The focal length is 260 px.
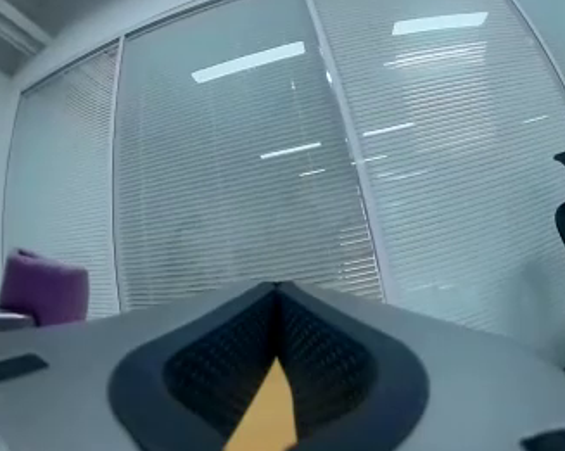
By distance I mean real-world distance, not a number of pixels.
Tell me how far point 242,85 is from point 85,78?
107.1 cm

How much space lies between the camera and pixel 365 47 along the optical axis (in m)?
0.905

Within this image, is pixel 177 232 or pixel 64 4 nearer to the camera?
pixel 177 232

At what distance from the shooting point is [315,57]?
0.947 meters

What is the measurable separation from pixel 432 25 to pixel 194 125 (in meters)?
1.192

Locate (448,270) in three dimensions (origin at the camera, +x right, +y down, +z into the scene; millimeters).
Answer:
(586, 184, 863)

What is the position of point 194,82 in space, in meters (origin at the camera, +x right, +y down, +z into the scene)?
(-0.418, -0.649, 1.045)

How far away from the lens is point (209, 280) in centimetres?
101.5

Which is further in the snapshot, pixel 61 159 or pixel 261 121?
pixel 61 159

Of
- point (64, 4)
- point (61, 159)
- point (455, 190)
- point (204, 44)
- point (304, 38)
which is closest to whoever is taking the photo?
point (455, 190)

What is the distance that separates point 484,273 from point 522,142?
54.9 cm

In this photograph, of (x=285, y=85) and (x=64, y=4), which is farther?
(x=64, y=4)

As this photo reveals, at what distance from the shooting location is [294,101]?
3.160 feet

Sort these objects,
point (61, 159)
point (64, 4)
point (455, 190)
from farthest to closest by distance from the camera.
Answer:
point (64, 4), point (61, 159), point (455, 190)

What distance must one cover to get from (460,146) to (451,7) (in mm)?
730

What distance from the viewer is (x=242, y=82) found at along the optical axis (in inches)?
39.50

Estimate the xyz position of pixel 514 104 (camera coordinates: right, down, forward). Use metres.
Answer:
(0.985, -0.445, 0.795)

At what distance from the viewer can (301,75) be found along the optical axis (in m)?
0.958

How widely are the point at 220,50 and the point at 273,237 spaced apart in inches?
35.45

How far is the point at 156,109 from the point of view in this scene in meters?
1.078

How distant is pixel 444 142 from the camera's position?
2.817ft

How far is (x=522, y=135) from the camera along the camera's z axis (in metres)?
0.794

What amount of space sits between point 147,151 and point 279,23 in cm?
87.1
